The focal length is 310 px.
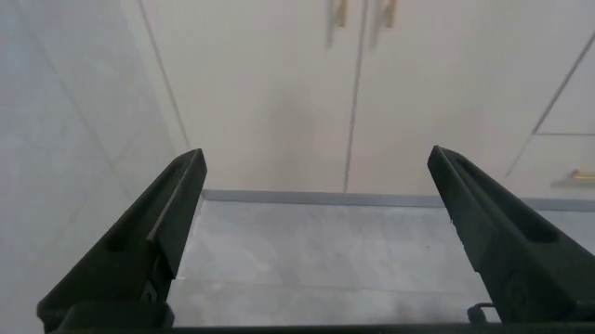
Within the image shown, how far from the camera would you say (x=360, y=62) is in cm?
58.5

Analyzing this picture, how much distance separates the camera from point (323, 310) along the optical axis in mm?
709

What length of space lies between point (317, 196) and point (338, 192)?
106 mm

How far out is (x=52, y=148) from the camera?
0.417 meters

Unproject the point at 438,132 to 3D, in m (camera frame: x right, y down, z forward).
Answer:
(0.327, -0.086, 0.682)

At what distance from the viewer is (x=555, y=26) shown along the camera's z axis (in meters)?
0.521

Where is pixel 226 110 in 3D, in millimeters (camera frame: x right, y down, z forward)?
(-149, -132, 675)

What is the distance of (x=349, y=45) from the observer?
0.564m

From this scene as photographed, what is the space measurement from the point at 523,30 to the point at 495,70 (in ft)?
0.249

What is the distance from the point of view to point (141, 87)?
60.9 cm

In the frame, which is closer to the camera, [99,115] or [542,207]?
[99,115]

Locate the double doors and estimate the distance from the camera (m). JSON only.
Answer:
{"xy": [278, 83], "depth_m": 0.625}

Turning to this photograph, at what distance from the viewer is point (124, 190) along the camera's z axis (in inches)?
22.61

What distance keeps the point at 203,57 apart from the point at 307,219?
528mm

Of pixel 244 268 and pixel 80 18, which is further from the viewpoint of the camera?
pixel 244 268

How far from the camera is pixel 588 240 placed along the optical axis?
84.0 centimetres

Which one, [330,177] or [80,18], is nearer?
[80,18]

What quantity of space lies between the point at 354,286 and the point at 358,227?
180 mm
